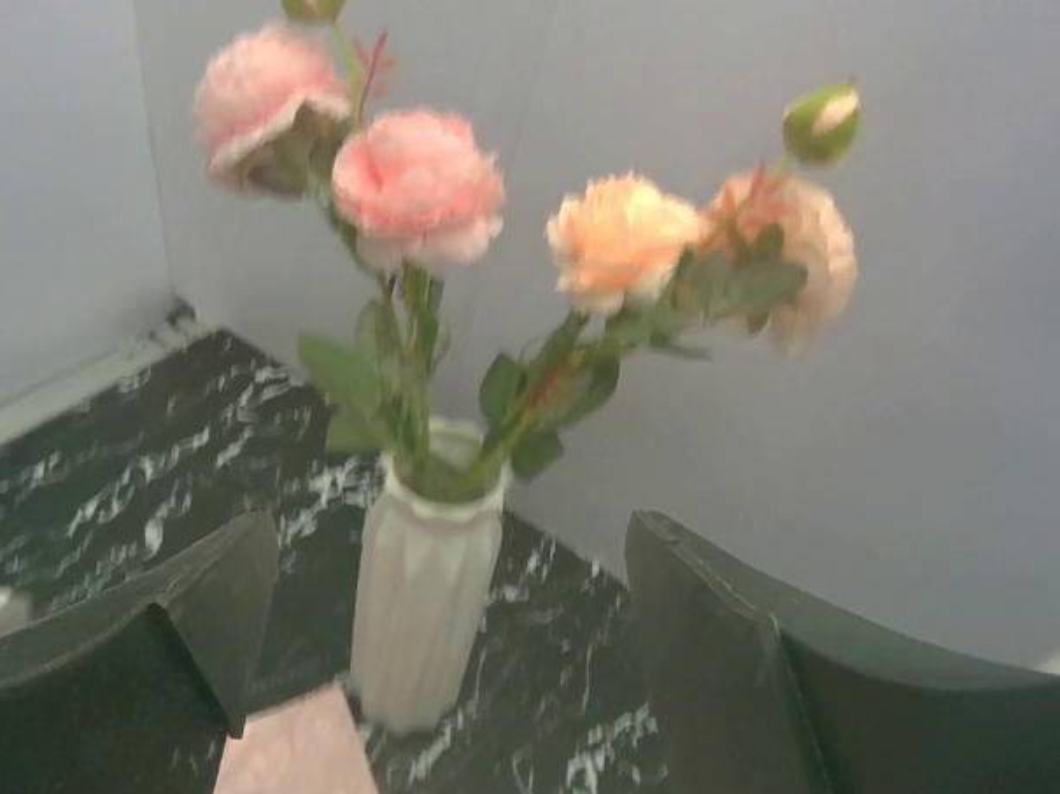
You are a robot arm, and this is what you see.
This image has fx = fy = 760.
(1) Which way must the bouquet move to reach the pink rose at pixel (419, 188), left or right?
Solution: left
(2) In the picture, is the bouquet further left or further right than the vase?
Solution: right
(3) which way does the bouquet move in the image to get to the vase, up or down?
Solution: down
